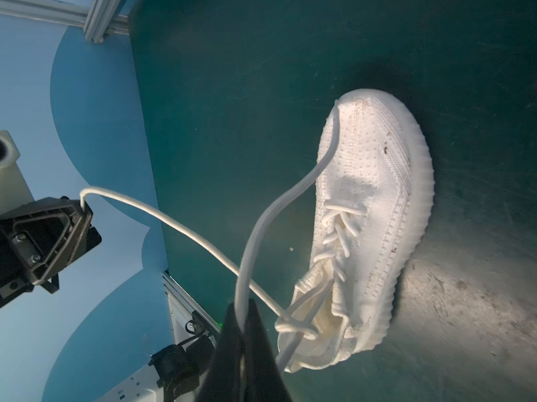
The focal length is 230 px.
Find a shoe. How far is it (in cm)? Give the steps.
Location: (375, 185)
Edge pixels: (343, 360), (389, 94)
Size in pixels = sqrt((389 - 343)^2 + (360 - 94)^2) = 270 px
Actual size ≈ 21.9 cm
Distance from the camera = focal length * actual size / size in pixels = 230 * 21.9 / 270 = 18.7 cm
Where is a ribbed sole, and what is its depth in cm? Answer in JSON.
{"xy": [417, 216], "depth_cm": 17.7}
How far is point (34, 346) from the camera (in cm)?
58.3
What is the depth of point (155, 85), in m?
0.535
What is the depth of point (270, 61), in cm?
27.5
